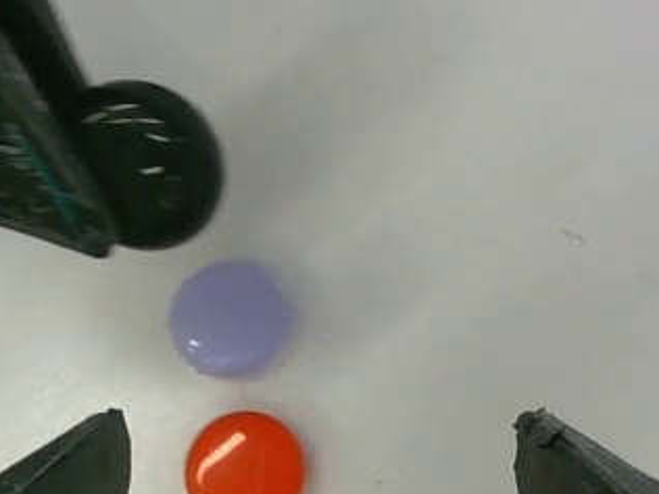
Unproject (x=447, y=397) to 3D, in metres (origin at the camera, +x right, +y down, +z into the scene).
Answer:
(0.050, 0.064, 0.339)

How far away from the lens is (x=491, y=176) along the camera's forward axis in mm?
369

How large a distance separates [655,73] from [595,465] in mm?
314

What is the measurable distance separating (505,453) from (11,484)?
261mm

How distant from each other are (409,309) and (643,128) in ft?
0.45

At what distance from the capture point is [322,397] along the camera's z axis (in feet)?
1.12

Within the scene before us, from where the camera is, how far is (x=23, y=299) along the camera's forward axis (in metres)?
0.36

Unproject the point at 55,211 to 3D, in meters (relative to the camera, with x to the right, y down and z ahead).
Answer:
(-0.074, -0.009, 0.223)

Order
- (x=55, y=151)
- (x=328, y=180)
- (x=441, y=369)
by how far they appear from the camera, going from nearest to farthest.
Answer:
(x=55, y=151) < (x=441, y=369) < (x=328, y=180)

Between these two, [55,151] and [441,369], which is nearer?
[55,151]

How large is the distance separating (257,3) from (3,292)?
0.588ft

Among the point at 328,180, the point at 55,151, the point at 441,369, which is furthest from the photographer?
the point at 328,180

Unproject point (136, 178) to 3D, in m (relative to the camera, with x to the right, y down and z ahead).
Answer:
(-0.052, -0.018, 0.224)

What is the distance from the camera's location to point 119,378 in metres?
0.35

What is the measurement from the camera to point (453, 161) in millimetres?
372

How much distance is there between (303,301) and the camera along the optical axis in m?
0.35

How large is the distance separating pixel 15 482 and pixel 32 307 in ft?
0.89

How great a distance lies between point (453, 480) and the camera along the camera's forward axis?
1.078ft

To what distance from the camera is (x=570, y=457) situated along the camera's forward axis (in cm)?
11.5

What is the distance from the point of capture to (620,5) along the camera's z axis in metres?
0.39

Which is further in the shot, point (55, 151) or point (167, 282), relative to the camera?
point (167, 282)

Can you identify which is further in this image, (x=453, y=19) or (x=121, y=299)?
(x=453, y=19)

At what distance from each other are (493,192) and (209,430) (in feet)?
0.53
